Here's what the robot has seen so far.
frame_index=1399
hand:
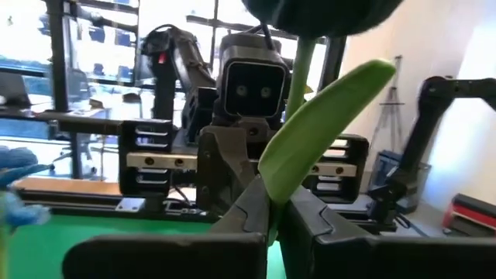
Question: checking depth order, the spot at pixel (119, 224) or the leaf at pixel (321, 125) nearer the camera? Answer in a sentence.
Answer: Of the spot at pixel (119, 224) and the leaf at pixel (321, 125), the camera is closer to the leaf at pixel (321, 125).

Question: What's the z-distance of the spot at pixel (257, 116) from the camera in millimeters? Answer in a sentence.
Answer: Seen from the camera, the spot at pixel (257, 116) lies at a depth of 197mm.

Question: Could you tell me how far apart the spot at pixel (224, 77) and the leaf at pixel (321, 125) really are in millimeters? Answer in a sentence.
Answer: distance from the spot at pixel (224, 77) to the leaf at pixel (321, 125) is roughly 122mm

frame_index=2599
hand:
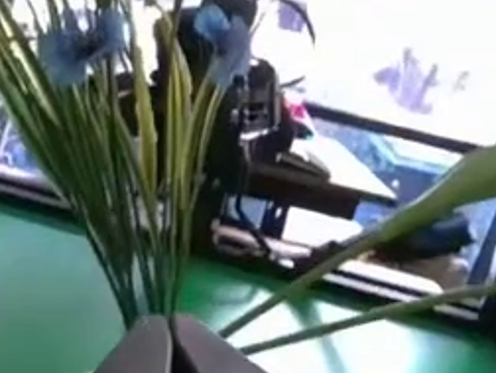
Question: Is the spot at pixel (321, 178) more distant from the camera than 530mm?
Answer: Yes

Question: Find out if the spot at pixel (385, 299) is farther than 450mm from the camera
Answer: Yes

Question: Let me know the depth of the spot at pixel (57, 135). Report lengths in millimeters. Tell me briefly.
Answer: The depth of the spot at pixel (57, 135) is 257mm.

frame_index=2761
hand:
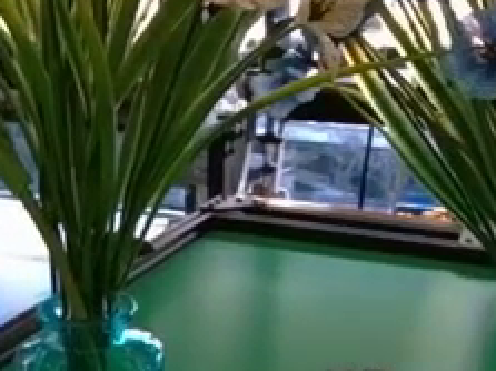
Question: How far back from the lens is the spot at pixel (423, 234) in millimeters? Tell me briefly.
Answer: The spot at pixel (423, 234) is at a depth of 830mm.

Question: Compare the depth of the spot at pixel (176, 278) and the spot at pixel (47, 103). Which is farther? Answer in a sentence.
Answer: Of the spot at pixel (176, 278) and the spot at pixel (47, 103), the camera is farther from the spot at pixel (176, 278).

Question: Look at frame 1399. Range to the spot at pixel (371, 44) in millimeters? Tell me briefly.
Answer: The depth at the spot at pixel (371, 44) is 3344mm.

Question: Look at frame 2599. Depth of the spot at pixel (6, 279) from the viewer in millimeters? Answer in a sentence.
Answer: The distance between the lens and the spot at pixel (6, 279) is 574mm.

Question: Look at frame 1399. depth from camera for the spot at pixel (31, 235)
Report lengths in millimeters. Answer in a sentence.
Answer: Along the camera's viewing axis, the spot at pixel (31, 235) is 515mm out.

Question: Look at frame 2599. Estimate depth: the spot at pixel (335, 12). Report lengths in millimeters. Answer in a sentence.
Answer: The spot at pixel (335, 12) appears at a camera distance of 3675mm.

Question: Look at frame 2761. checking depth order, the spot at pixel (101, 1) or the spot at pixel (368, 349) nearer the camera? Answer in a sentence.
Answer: Between the spot at pixel (101, 1) and the spot at pixel (368, 349), the one more in the foreground is the spot at pixel (101, 1).

